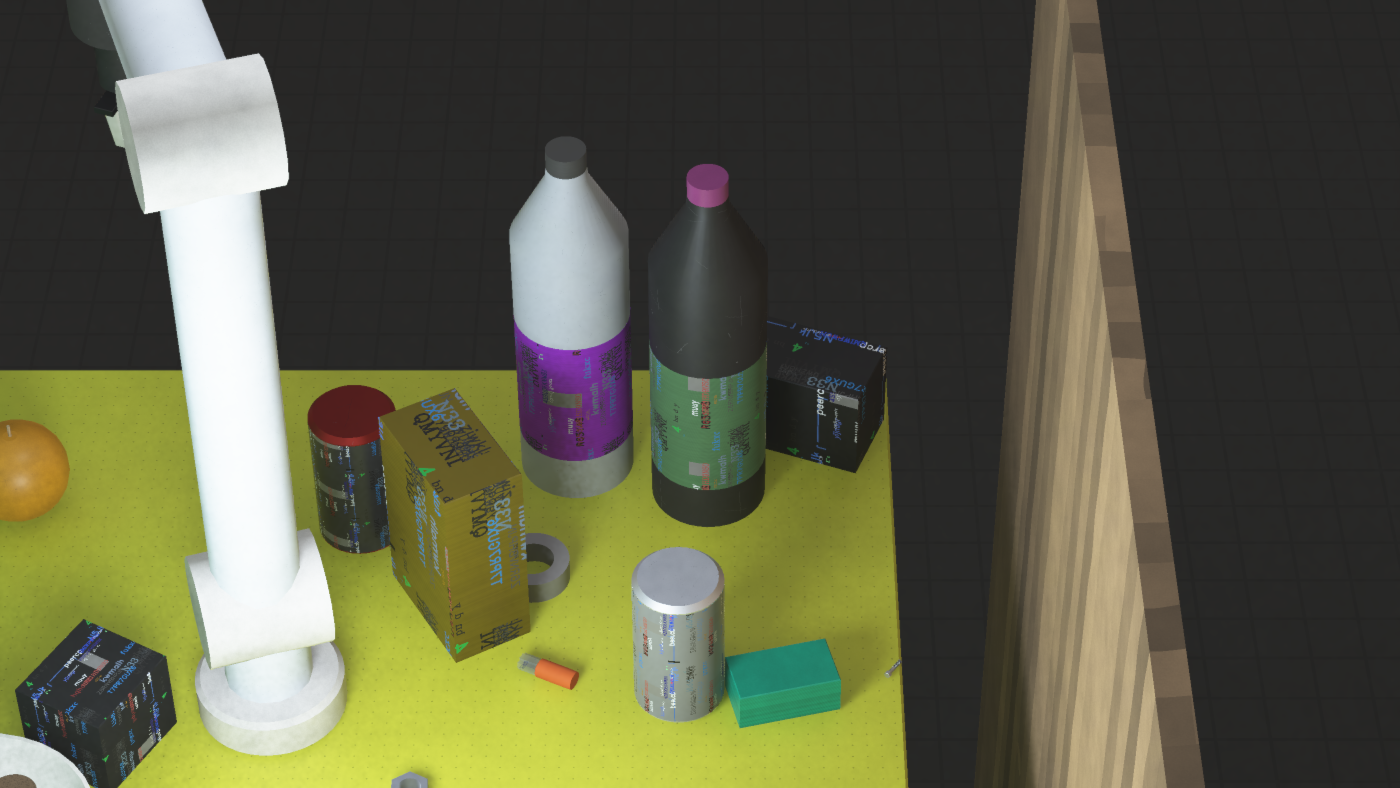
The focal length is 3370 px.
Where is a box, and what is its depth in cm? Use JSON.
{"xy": [99, 703], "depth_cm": 236.6}
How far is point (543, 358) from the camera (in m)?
2.52
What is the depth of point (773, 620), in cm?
252.1
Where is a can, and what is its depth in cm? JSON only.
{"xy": [678, 634], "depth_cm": 237.8}
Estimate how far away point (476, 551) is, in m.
2.42
